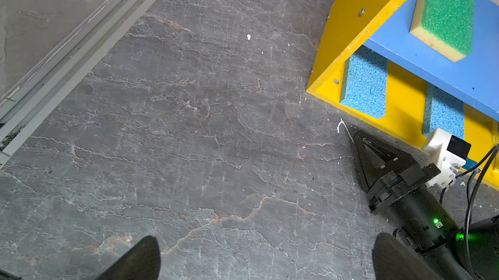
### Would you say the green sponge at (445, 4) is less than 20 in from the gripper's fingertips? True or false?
True.

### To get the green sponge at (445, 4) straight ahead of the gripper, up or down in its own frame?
Up.

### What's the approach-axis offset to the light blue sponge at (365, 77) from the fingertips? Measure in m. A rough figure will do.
0.32 m.

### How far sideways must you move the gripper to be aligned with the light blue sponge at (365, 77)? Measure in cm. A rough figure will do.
17 cm to the right.

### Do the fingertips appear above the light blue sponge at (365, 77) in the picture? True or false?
False.

